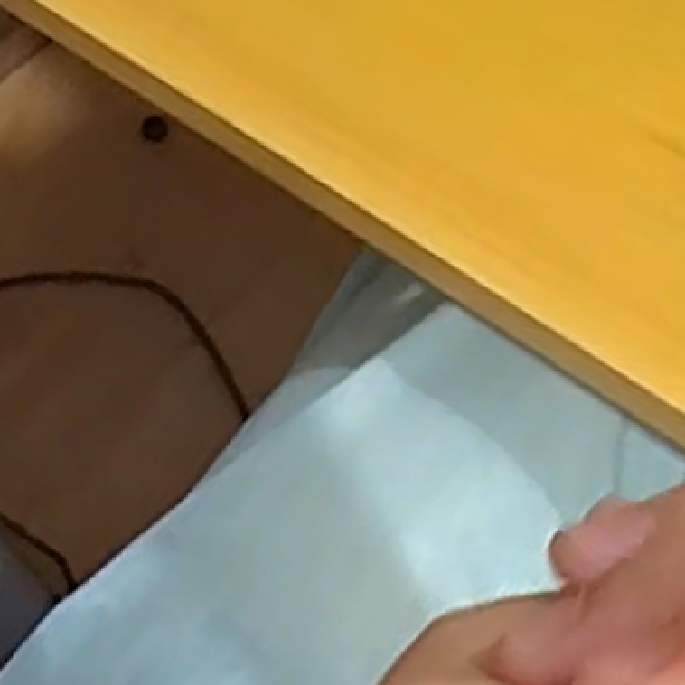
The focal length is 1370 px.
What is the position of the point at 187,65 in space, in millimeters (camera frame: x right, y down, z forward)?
(-44, -79, 388)

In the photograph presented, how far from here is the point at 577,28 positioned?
405mm

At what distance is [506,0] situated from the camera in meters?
0.41

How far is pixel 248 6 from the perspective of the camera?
40.3 cm

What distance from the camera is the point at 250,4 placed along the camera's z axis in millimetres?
403

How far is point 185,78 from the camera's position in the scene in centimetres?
38.7

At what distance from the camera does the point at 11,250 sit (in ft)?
3.10

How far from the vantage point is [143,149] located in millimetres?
951

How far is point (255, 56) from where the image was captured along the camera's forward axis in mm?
395

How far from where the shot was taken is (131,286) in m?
0.91

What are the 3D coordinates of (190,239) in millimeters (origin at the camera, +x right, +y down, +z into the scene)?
(-105, -71, 937)

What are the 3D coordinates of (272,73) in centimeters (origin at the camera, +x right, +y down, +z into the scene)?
(-2.1, -7.8, 39.4)
